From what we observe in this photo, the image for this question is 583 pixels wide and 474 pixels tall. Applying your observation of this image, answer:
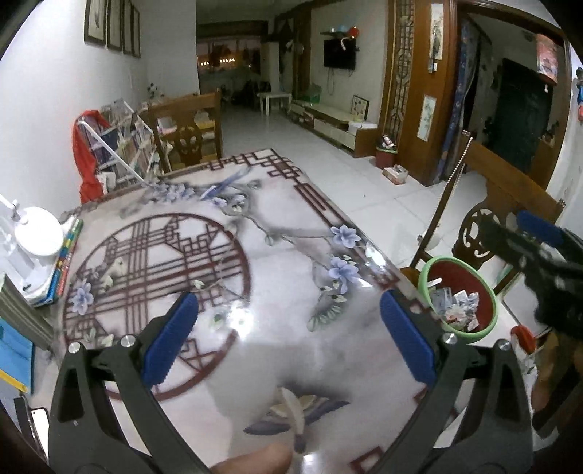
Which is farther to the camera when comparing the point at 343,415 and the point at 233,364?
the point at 233,364

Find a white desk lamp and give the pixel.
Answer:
(32, 233)

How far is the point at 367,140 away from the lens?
2449 millimetres

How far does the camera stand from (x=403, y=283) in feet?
1.136

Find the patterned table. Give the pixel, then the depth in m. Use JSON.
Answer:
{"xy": [254, 263], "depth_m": 0.388}

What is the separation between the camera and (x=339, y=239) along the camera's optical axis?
1.413ft

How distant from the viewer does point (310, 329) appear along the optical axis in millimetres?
295

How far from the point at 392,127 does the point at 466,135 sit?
201.0 centimetres

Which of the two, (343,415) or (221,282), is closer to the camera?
(343,415)

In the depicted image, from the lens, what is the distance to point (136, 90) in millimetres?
1818

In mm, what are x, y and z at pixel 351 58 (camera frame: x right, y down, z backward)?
(818, -2266, -2285)

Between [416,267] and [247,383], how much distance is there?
0.798 metres

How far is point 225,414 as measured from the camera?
19.8 centimetres

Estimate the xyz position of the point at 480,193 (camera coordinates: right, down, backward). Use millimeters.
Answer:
(2453, -459, -2091)

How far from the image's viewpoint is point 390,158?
221.4 cm

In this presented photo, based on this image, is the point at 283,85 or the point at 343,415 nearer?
the point at 343,415

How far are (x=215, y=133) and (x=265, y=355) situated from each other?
44.24 inches

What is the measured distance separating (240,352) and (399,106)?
262.5 cm

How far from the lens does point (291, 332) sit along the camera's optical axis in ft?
0.956
